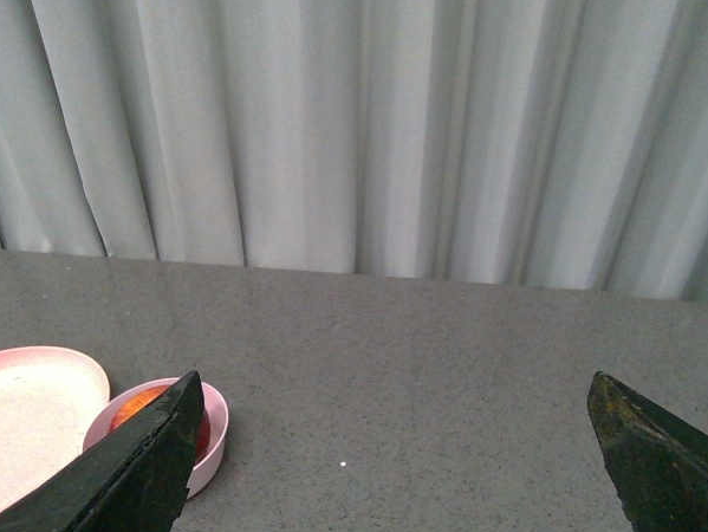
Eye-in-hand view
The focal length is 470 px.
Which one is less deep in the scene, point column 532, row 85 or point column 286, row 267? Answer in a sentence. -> For point column 532, row 85 versus point column 286, row 267, closer to the camera is point column 532, row 85.
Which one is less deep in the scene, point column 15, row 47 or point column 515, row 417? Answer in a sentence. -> For point column 15, row 47 versus point column 515, row 417, closer to the camera is point column 515, row 417.
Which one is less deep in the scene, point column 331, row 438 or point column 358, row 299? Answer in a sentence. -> For point column 331, row 438 versus point column 358, row 299, closer to the camera is point column 331, row 438.
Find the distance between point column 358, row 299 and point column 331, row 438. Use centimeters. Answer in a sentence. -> The vector from point column 358, row 299 to point column 331, row 438 has a length of 24.5 centimeters.
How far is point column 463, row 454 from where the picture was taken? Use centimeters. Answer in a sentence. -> The estimated depth of point column 463, row 454 from the camera is 43.3 centimeters.
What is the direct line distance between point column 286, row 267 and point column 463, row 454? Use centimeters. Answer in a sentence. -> The actual distance between point column 286, row 267 and point column 463, row 454 is close to 41.0 centimeters.
